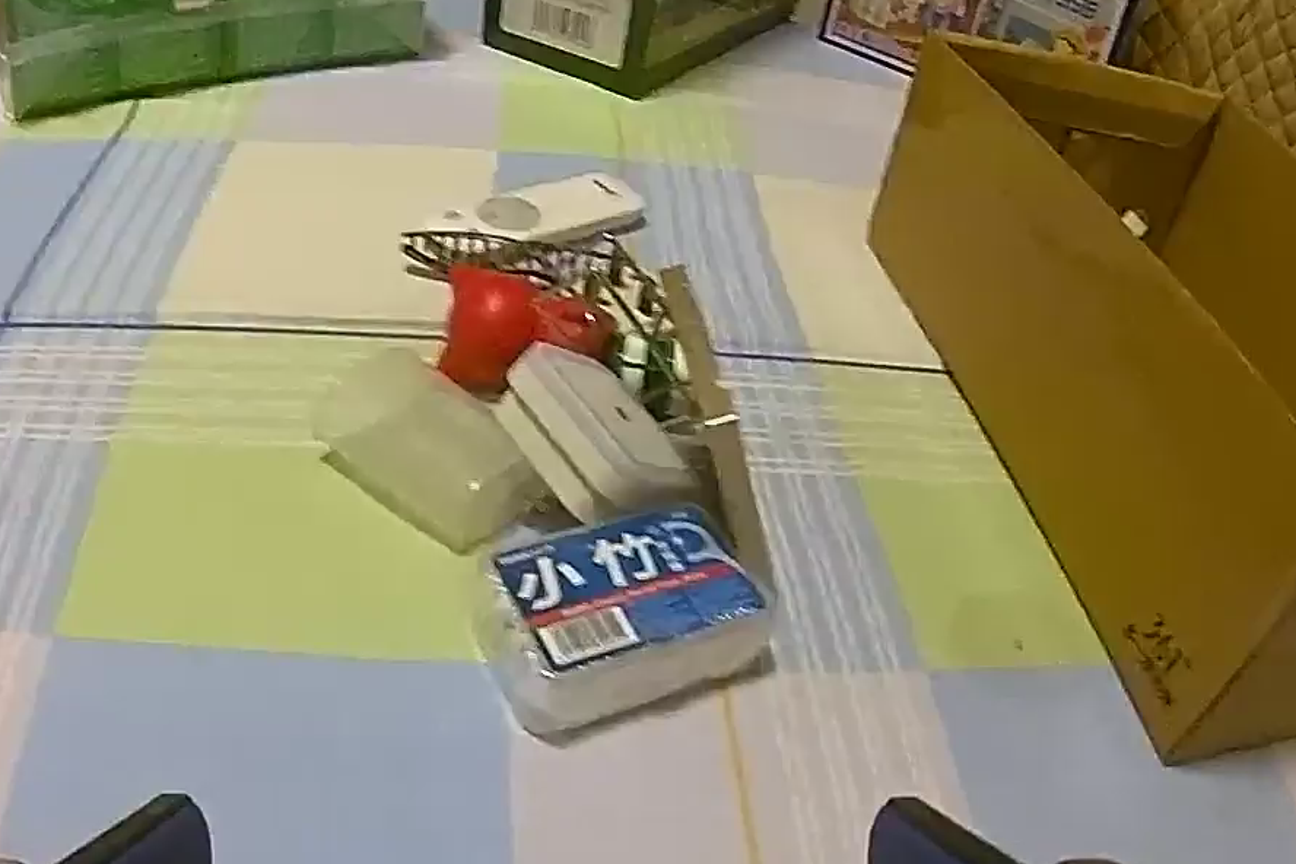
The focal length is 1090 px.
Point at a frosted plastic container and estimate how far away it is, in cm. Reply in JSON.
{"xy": [607, 619], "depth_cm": 32.3}
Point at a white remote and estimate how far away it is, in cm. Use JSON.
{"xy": [590, 203], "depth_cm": 52.5}
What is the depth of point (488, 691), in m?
0.338
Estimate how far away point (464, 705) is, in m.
0.333
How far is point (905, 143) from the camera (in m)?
0.507
